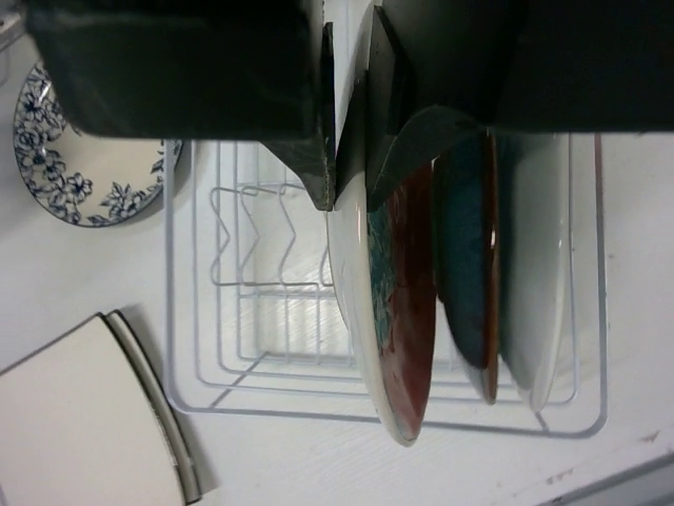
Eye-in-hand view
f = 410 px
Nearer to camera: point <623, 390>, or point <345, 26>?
Point <623, 390>.
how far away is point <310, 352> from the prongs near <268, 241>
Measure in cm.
~11.6 centimetres.
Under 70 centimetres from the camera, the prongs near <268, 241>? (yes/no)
Yes.
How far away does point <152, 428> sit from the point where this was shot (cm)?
~40.3 centimetres.
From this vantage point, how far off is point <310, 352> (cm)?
~40.0 centimetres.
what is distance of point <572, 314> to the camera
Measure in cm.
~35.3 centimetres.
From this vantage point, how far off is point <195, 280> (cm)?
~42.5 centimetres.
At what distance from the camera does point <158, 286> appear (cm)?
~43.5 centimetres.
